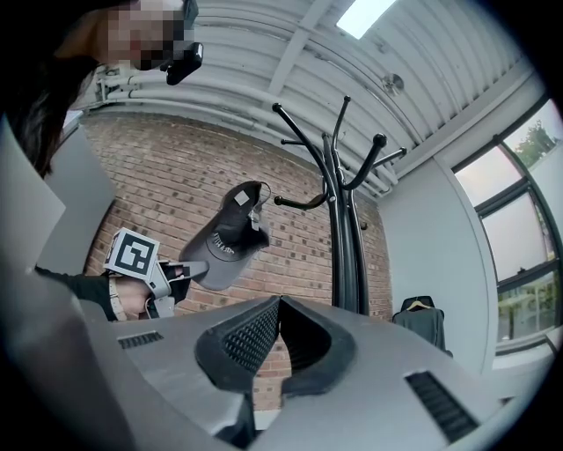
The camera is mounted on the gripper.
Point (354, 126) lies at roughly 126 cm from the camera.
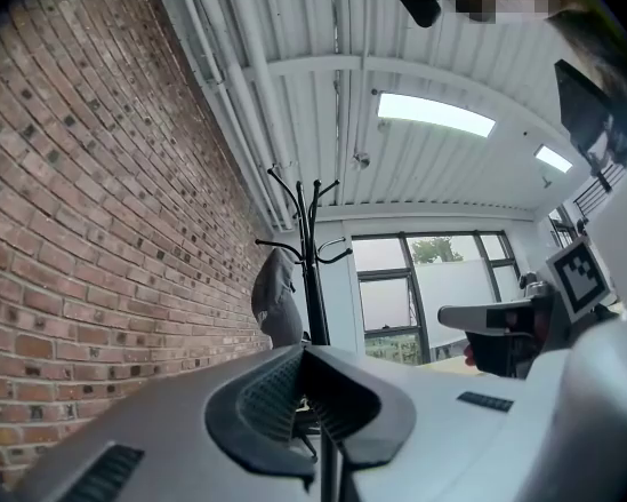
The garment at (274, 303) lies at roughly 36 cm from the camera.
